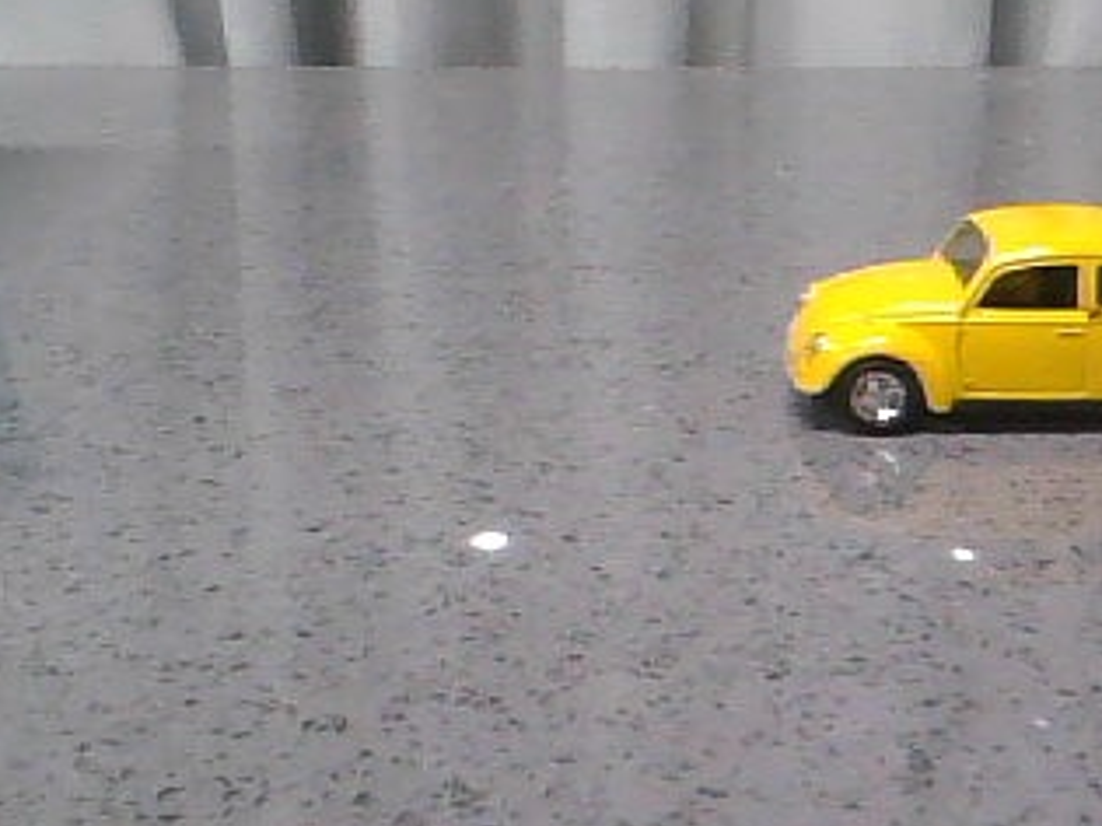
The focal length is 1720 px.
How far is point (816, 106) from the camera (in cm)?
77.5
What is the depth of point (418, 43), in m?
0.764
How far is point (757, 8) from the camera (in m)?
0.797
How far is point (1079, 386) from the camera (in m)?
0.356
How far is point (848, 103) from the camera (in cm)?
76.3
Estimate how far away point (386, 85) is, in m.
0.768
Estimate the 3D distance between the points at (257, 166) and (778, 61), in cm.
24.0
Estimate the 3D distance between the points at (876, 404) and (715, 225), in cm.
52.2
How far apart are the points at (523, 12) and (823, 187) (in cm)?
18.1
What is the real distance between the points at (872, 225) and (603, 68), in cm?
13.9
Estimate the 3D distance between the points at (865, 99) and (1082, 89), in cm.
9.4
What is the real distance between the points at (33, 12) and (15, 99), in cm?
4.0
